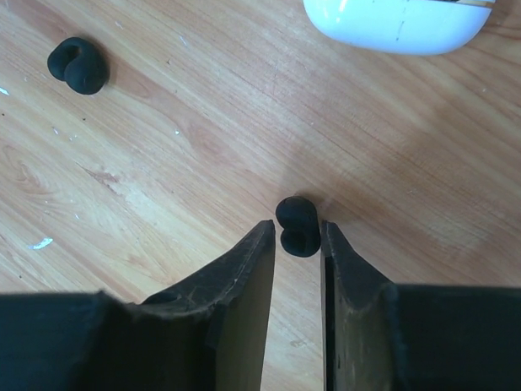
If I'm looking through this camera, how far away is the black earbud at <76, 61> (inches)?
6.1 inches
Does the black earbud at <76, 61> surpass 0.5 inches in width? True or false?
True
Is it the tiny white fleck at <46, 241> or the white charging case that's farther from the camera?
The tiny white fleck
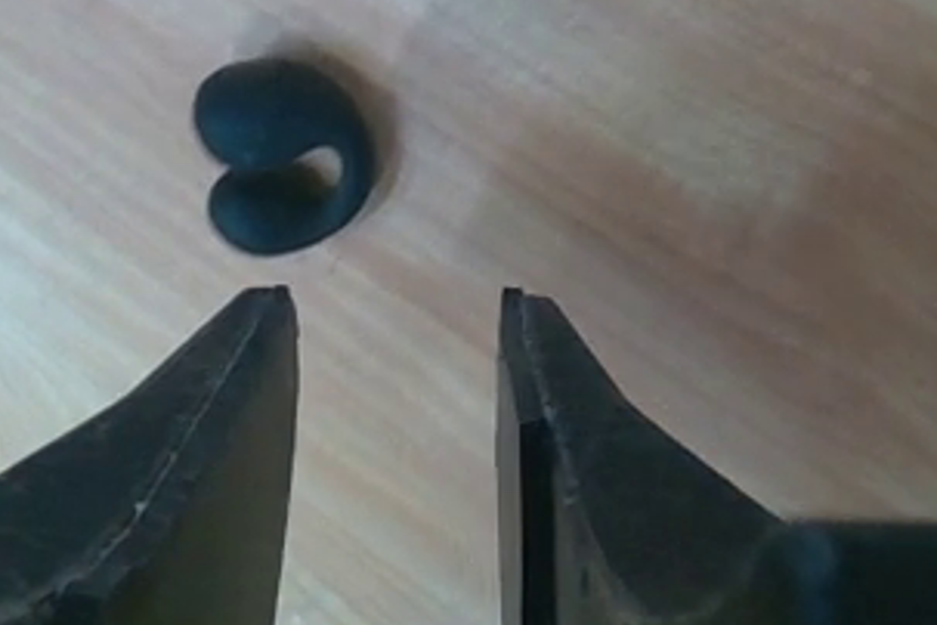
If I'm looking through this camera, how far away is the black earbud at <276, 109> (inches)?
6.5 inches
